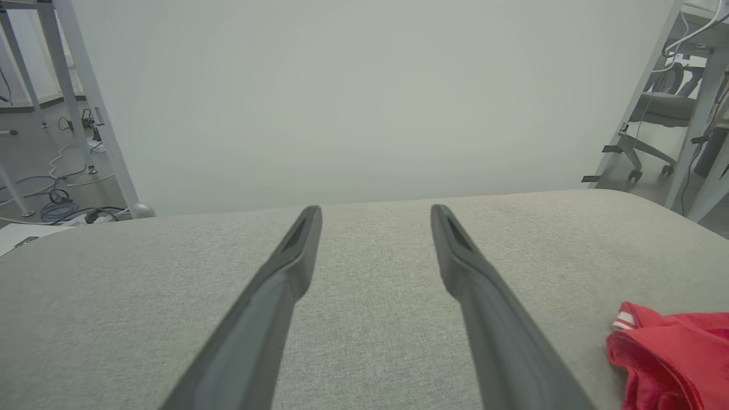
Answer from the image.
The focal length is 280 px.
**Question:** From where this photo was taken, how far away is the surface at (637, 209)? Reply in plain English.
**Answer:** The surface at (637, 209) lies at roughly 48.1 centimeters from the camera.

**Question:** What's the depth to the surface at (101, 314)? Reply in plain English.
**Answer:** The surface at (101, 314) sits 23.6 centimeters from the camera.

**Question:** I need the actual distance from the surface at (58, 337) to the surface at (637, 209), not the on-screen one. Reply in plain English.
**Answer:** The Euclidean distance from the surface at (58, 337) to the surface at (637, 209) measures 80.4 centimeters.

